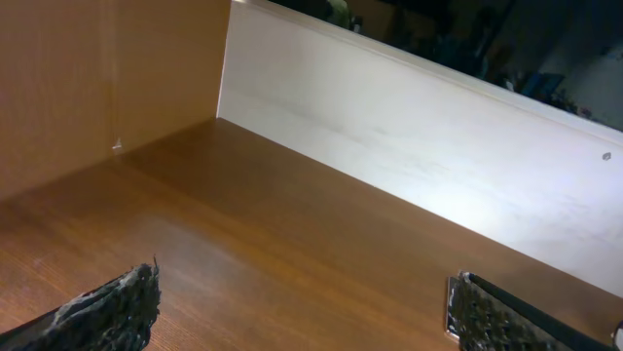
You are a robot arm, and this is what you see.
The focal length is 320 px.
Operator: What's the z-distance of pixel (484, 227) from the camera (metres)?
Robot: Approximately 0.937 metres.
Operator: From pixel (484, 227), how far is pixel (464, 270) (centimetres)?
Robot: My estimate is 23.9 centimetres.
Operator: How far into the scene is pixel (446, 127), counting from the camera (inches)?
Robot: Approximately 33.8 inches.
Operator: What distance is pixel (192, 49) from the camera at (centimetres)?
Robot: About 79.3 centimetres from the camera.
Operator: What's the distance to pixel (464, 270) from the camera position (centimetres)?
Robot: 76.1 centimetres, roughly.
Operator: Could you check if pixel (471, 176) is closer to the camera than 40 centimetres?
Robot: no
